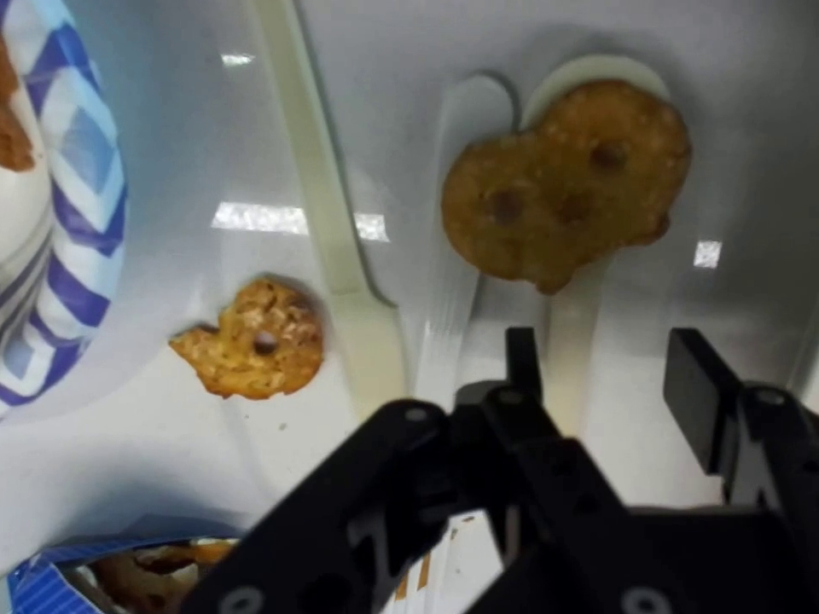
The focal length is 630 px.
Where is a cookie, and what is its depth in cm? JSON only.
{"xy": [255, 359], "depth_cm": 17.4}
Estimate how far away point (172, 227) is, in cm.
16.1
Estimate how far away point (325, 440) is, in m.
0.19
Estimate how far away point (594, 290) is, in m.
0.17
